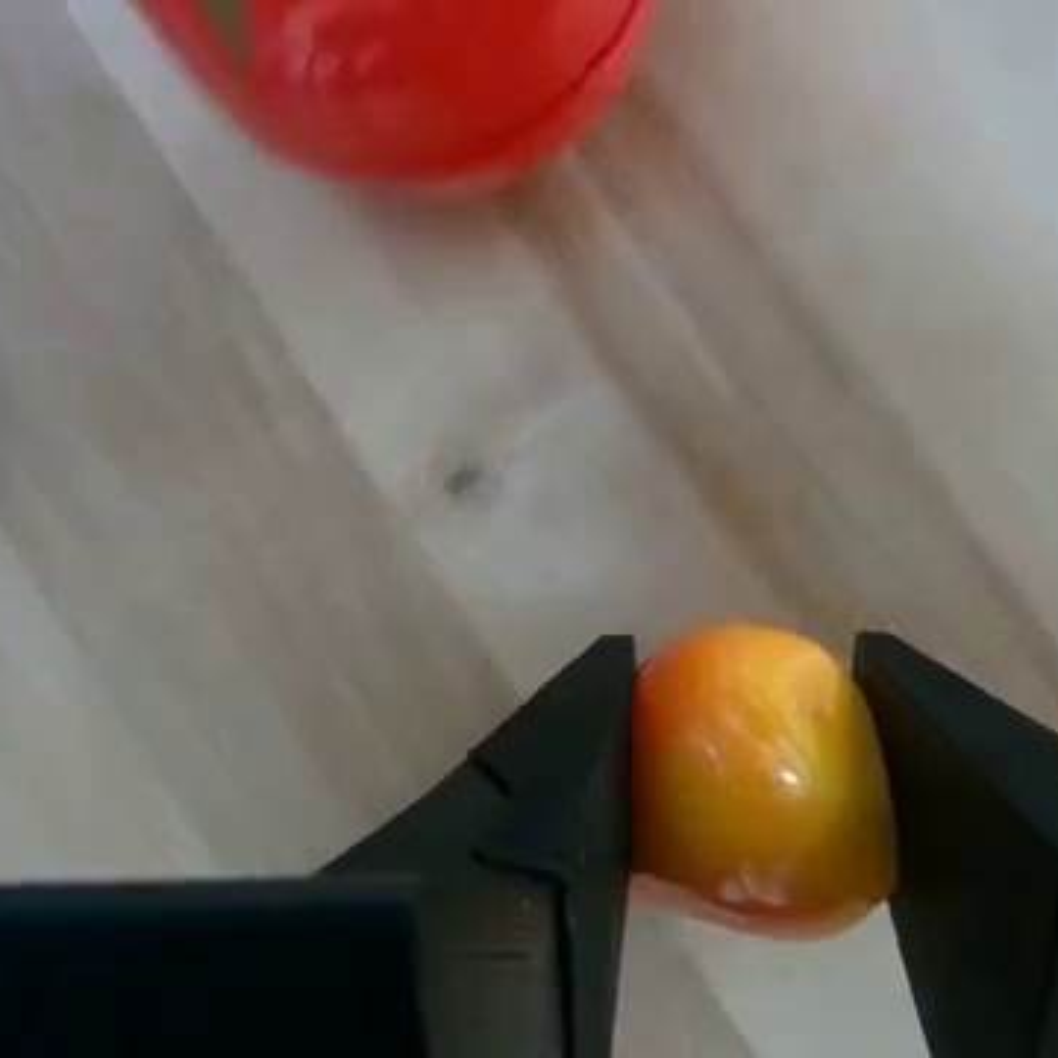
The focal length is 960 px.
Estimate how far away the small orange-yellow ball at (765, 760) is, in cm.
8.9
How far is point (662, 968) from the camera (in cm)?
11.9
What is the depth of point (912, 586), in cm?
11.8
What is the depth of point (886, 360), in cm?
11.8
